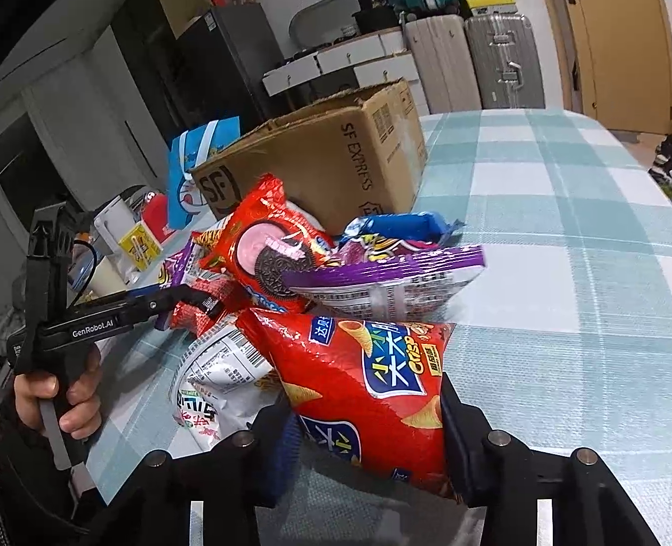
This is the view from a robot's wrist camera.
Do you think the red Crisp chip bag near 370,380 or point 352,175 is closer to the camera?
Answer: The red Crisp chip bag near 370,380
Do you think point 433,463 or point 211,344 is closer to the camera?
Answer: Point 433,463
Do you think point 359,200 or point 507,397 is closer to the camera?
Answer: Point 507,397
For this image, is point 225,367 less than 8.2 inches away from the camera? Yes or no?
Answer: Yes
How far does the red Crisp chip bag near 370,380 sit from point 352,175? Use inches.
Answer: 6.4 inches
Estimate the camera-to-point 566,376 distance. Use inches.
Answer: 4.2 inches
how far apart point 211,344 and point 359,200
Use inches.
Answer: 5.8 inches
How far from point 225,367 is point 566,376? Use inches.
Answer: 6.3 inches
